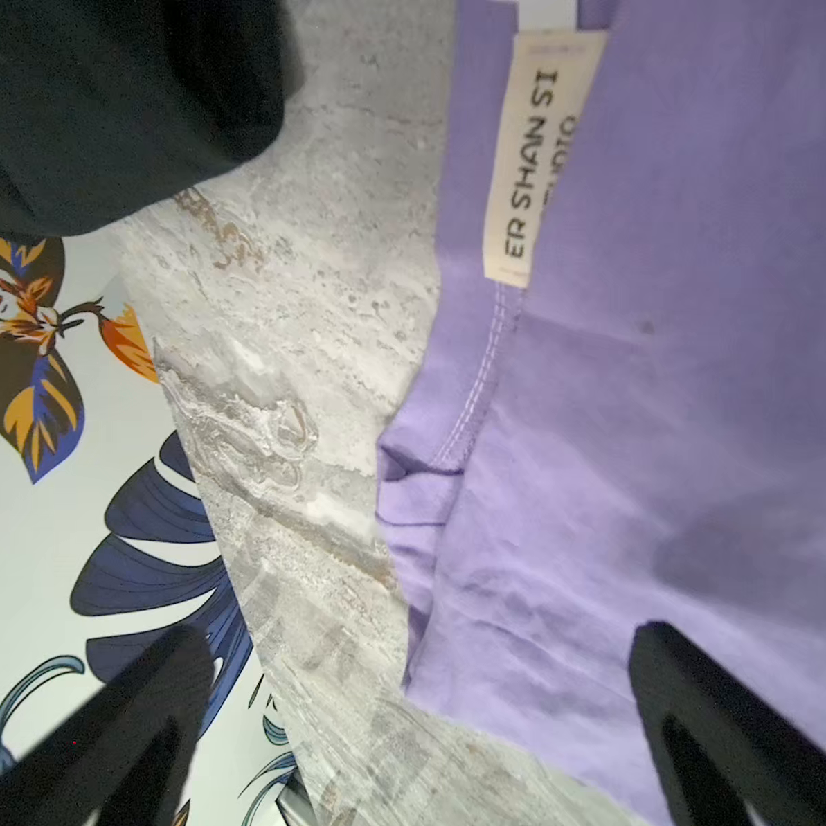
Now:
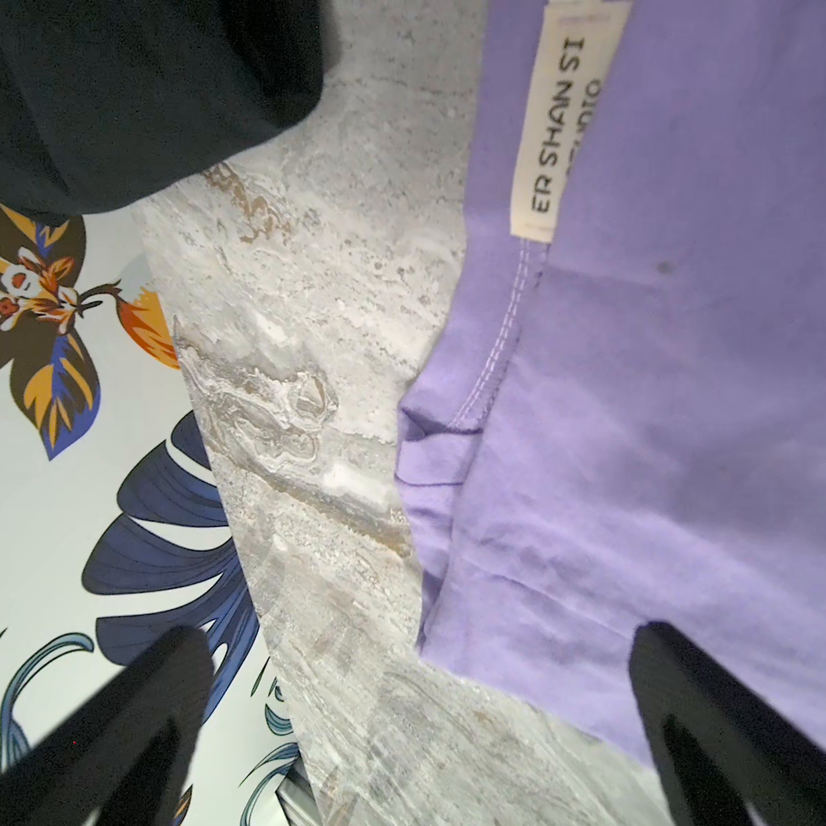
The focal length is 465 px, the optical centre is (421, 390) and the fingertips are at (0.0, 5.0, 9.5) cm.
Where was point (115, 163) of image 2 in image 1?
[77, 192]
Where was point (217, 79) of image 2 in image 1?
[165, 113]
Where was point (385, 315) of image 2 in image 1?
[362, 349]
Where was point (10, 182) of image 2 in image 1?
out of view
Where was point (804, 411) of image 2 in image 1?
[800, 478]
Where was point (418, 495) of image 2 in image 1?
[400, 534]
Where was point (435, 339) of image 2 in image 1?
[412, 377]
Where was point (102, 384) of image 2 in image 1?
[86, 404]
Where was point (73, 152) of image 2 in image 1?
[36, 181]
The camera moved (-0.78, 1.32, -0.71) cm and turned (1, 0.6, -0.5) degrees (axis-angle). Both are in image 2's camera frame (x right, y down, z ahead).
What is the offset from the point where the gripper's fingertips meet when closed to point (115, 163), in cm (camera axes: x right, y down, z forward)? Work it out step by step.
Same point in image 1: (77, 192)
Lens distortion: small
Corrected for the turn = (77, 192) rotated by (-1, -0.6, 0.5) degrees = (74, 197)
Disparity in x = 74 - 115 = -41 px
Pixels from centre = 74 - 421 = -347 px
Depth = (focal length * move right - pixels from centre * move ahead) / disparity = (465 * (-0.78) - (-347) * (-0.71)) / (-41) = (-362.7 - 246.37) / (-41) = -609.07 / (-41) = 14.9 cm
Right of the camera ≈ -9.8 cm
Down from the camera ≈ -6.8 cm
From the fingertips = (right, down, depth) - fingertips = (-9.8, -6.8, 14.9) - (0.0, 5.0, 9.5) = (-9.8, -11.8, 5.4) cm
Between the fingers? no
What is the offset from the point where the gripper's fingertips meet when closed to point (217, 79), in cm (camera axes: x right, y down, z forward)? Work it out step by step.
Same point in image 1: (165, 113)
Lens distortion: small
Corrected for the turn = (165, 113) rotated by (-1, -0.6, 0.5) degrees = (164, 120)
Disparity in x = 164 - 217 = -53 px
Pixels from centre = 164 - 421 = -257 px
Depth = (focal length * move right - pixels from centre * move ahead) / disparity = (465 * (-0.78) - (-257) * (-0.71)) / (-53) = (-362.7 - 182.47) / (-53) = -545.17 / (-53) = 10.3 cm
Right of the camera ≈ -4.5 cm
Down from the camera ≈ -6.5 cm
From the fingertips = (right, down, depth) - fingertips = (-4.5, -6.5, 10.3) - (0.0, 5.0, 9.5) = (-4.5, -11.5, 0.8) cm
Between the fingers? no
